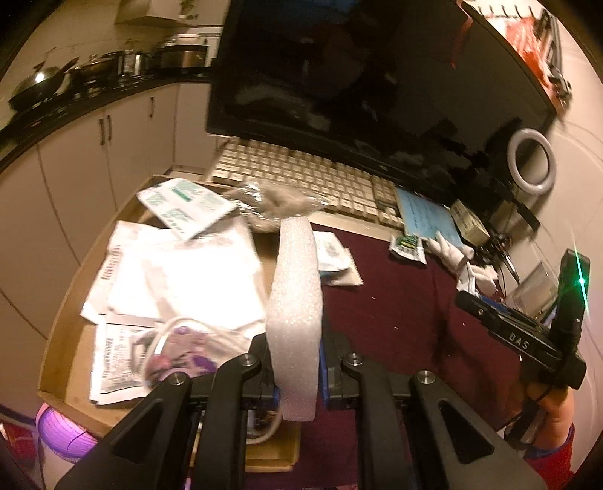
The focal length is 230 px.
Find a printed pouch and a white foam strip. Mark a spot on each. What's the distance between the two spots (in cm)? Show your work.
Printed pouch: at (181, 354), depth: about 12.8 cm
White foam strip: at (298, 286), depth: about 6.9 cm
Gap in the image plane: about 9.7 cm
Depth gap = 12.8 - 6.9 = 5.9 cm
Distance = sqrt(gap in the image plane^2 + depth gap^2) = sqrt(9.7^2 + 5.9^2) = 11.4 cm
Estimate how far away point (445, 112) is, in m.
0.321
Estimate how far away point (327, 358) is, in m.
0.083
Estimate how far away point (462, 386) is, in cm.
21.7
